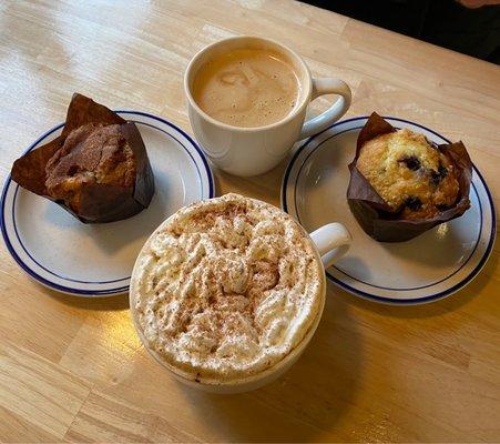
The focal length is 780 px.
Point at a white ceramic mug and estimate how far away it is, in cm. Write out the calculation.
Pixel: (324, 254)
Opposite edges: (177, 379), (350, 241)
Apparent size = sqrt((350 - 177)**2 + (379 - 241)**2) = 221 px
Physical size ~ 14.5 cm
Depth = focal length * physical size / apparent size = 780 * 14.5 / 221 = 51.2 cm
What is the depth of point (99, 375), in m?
0.53
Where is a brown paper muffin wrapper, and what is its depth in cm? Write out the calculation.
Pixel: (94, 192)
Opposite edges: (42, 145), (151, 198)
Apparent size = sqrt((151 - 42)**2 + (198 - 145)**2) = 121 px
Physical size ~ 8.8 cm
Depth = focal length * physical size / apparent size = 780 * 8.8 / 121 = 56.7 cm
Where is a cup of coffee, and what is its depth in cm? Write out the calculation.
Pixel: (232, 292)
Opposite edges: (145, 345), (340, 225)
Apparent size = sqrt((340 - 145)**2 + (345 - 225)**2) = 229 px
Physical size ~ 14.3 cm
Depth = focal length * physical size / apparent size = 780 * 14.3 / 229 = 48.7 cm
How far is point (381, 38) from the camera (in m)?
0.69
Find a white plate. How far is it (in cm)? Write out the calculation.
Pixel: (379, 259)
Opposite edges: (288, 165), (470, 279)
Apparent size = sqrt((470 - 288)**2 + (279 - 165)**2) = 215 px
Physical size ~ 15.7 cm
Depth = focal length * physical size / apparent size = 780 * 15.7 / 215 = 57.0 cm
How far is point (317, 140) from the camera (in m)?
0.61
